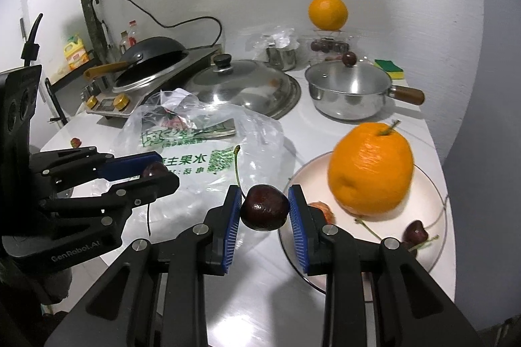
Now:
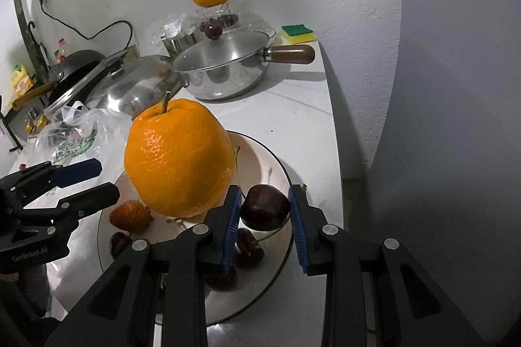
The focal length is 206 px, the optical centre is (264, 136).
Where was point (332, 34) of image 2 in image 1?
[413, 74]
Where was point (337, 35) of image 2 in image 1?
[417, 75]
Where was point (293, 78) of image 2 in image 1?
[401, 113]
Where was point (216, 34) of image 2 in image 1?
[351, 62]
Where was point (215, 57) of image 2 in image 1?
[341, 81]
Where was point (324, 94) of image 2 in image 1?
[426, 131]
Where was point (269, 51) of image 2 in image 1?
[394, 89]
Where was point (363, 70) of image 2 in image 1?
[432, 109]
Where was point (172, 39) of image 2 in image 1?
[280, 49]
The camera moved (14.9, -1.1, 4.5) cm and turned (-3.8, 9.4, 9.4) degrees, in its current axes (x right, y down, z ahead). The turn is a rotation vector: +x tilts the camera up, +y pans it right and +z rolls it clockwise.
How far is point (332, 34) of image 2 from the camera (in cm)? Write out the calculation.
Same point in image 1: (413, 74)
Lens distortion: too large to triangulate
Depth by eye ≈ 50.0 cm
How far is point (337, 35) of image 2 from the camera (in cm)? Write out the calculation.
Same point in image 1: (417, 75)
Lens distortion: too large to triangulate
Depth by eye ≈ 49.8 cm
